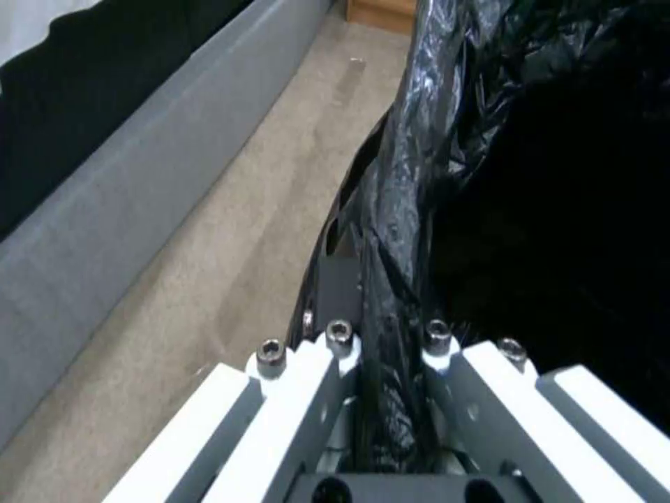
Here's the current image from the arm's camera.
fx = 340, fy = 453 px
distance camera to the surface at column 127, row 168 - 48.3cm
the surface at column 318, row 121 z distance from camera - 83.5cm
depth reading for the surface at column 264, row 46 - 74.8cm
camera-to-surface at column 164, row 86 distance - 53.7cm
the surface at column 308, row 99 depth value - 88.3cm
